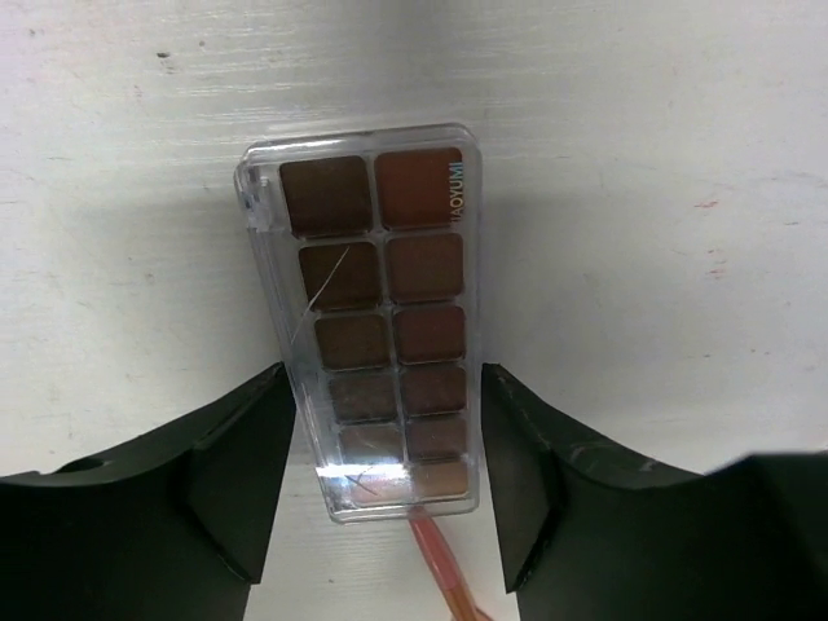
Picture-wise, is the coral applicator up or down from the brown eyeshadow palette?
Down
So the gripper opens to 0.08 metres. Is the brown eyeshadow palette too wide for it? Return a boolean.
False
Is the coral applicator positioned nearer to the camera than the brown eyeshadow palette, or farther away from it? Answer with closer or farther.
Farther
